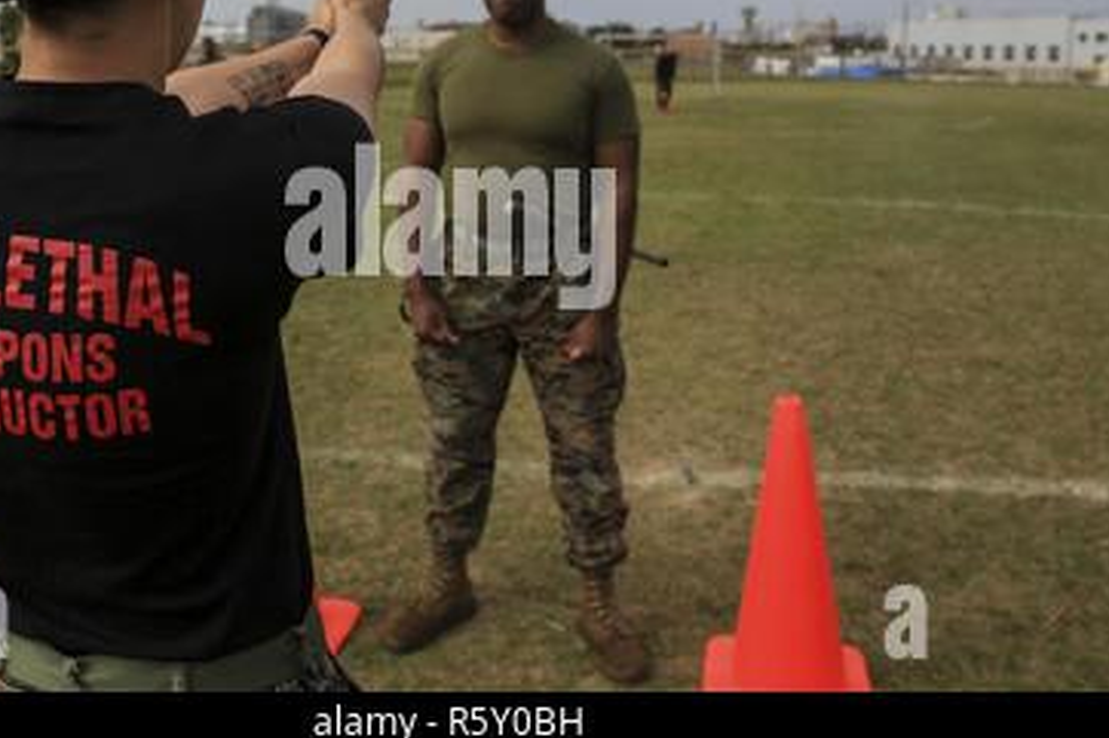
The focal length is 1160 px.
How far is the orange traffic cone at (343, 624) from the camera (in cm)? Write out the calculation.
Endpoints: (339, 595), (339, 654)
Real span ≈ 19.0 cm
Span in pixels = 654 − 595 = 59 px
Depth = focal length × real span / span in pixels = 1160 × 19.0 / 59 = 373.6 cm
